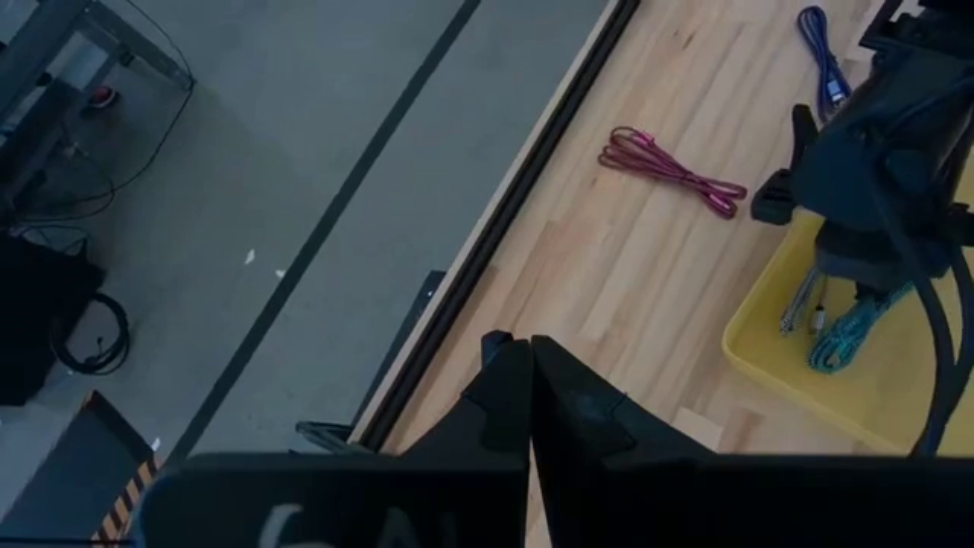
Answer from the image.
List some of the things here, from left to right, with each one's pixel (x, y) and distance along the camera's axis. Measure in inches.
1. maroon cable: [629, 149], 22.4 in
2. teal cable: [837, 346], 17.1 in
3. yellow tray: [881, 399], 16.5 in

